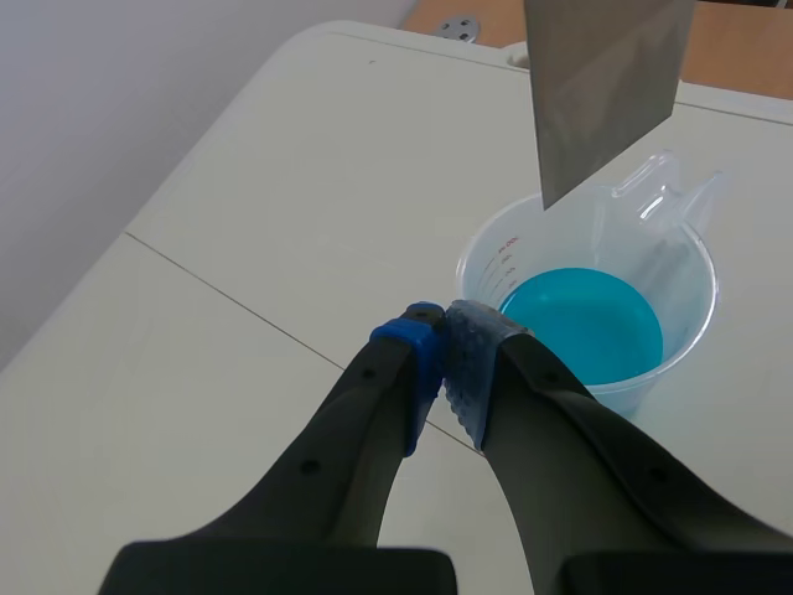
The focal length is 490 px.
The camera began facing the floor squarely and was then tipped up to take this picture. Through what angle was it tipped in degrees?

About 32°

